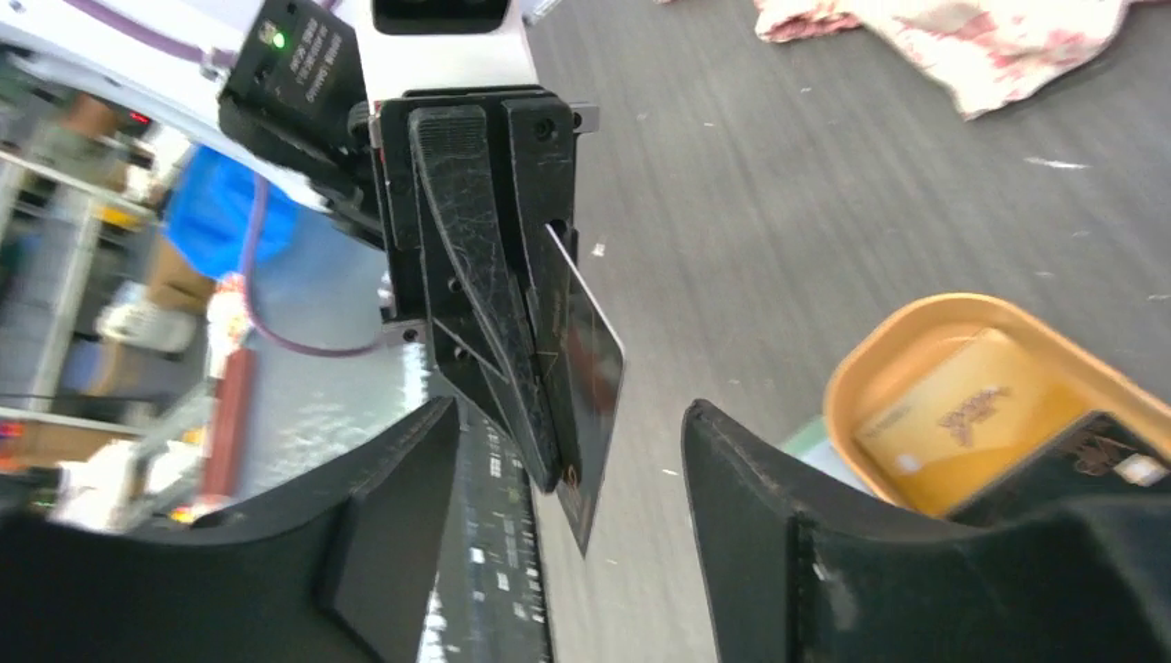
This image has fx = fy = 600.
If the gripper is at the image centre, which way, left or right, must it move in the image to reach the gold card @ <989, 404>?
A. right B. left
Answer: A. right
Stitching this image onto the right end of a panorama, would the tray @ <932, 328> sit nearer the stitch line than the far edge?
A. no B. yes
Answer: A. no
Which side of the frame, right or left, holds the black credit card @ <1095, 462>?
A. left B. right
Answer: B. right
